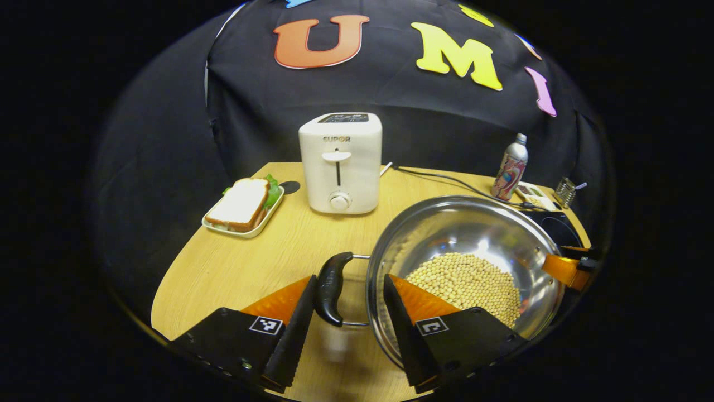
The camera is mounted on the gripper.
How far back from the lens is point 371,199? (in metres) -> 0.281 m.
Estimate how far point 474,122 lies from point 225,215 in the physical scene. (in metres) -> 0.738 m.
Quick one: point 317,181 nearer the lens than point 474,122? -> Yes.
